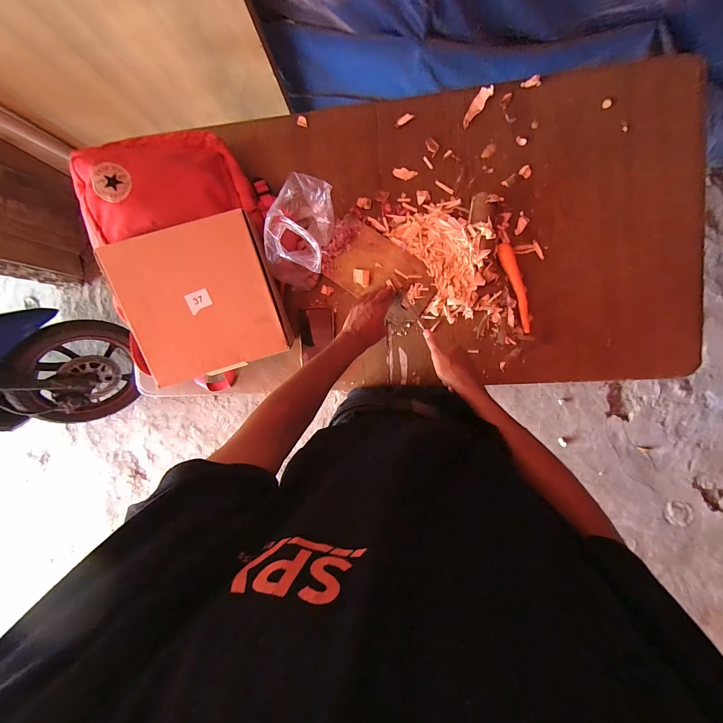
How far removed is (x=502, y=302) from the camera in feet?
2.067

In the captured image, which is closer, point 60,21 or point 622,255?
point 622,255

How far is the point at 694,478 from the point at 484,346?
1504 millimetres

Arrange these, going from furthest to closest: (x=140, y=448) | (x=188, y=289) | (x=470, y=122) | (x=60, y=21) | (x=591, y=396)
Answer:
(x=140, y=448)
(x=591, y=396)
(x=60, y=21)
(x=470, y=122)
(x=188, y=289)

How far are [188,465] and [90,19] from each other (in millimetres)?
1105

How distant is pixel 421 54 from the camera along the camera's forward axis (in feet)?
2.731

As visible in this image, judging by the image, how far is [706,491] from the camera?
4.450ft

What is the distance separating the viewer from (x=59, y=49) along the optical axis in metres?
0.774

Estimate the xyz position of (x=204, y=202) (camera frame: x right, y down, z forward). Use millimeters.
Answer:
(-309, -313, 602)

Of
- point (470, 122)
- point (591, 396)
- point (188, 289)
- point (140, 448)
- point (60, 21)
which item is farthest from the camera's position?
point (140, 448)

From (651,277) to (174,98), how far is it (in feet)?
4.369

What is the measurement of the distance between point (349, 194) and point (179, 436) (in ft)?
4.767

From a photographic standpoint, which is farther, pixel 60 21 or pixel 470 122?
pixel 60 21

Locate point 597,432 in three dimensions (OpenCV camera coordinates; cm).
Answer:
(105.3, 31.5, 136.6)

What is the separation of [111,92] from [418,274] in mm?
1075

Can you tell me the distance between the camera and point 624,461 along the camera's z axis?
136.1 cm

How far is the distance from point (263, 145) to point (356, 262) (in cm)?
34.9

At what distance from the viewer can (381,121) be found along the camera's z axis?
64.9 centimetres

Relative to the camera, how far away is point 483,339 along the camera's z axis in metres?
0.651

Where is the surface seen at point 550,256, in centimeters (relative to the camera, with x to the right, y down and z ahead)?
(38.1, -21.1, 61.8)

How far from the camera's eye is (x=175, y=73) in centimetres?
83.6

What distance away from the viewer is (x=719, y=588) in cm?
135.7

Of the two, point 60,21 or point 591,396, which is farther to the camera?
point 591,396
